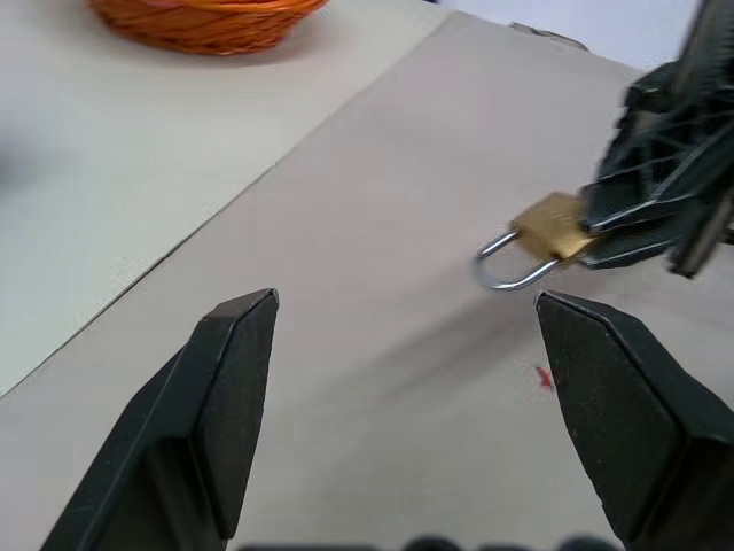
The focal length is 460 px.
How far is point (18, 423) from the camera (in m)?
0.18
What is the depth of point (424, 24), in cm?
59.7
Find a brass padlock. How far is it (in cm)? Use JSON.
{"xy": [546, 230], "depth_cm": 11.9}
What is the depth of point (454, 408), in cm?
21.3
